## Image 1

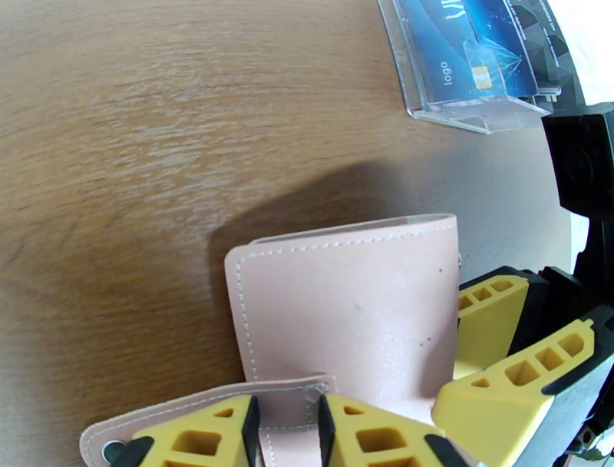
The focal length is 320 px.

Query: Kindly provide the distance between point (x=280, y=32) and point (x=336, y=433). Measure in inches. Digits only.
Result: 5
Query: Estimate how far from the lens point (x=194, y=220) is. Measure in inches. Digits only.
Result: 3
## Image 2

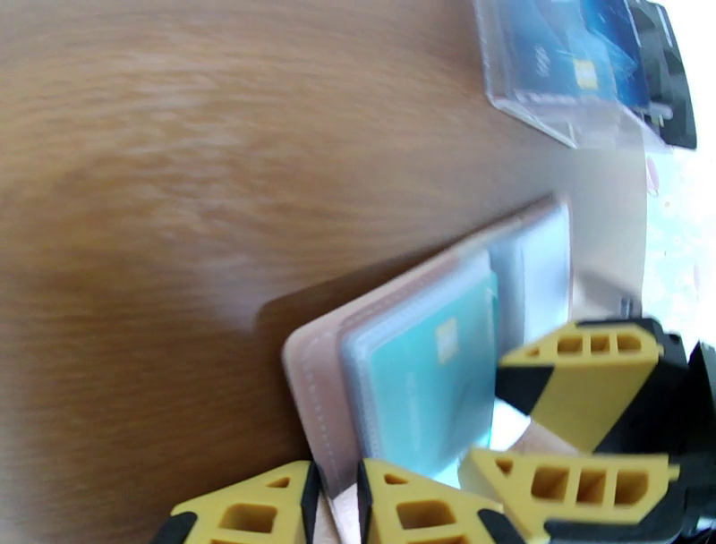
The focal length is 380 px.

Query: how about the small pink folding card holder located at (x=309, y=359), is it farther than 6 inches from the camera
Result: No
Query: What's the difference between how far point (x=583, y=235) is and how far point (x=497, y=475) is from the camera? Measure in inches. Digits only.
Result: 4
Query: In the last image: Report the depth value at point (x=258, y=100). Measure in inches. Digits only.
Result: 3
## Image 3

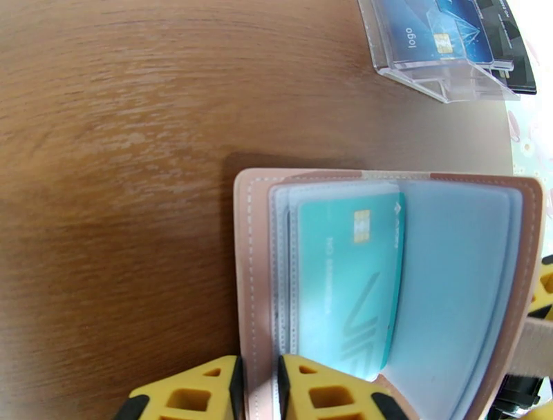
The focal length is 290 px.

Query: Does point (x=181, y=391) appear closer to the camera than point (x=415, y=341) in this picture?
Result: Yes
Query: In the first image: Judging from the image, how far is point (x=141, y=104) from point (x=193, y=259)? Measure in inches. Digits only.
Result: 2
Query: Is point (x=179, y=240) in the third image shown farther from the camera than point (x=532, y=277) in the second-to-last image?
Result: No
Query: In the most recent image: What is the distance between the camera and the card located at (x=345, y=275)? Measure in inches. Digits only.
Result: 4
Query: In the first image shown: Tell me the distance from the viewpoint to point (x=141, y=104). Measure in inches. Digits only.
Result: 3
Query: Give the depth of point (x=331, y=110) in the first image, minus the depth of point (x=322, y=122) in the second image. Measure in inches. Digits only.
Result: 1
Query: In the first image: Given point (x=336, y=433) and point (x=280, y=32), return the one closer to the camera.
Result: point (x=336, y=433)
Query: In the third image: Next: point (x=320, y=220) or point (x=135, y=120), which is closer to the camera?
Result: point (x=135, y=120)
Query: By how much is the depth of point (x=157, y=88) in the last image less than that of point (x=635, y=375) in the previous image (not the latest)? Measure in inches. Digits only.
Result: 1
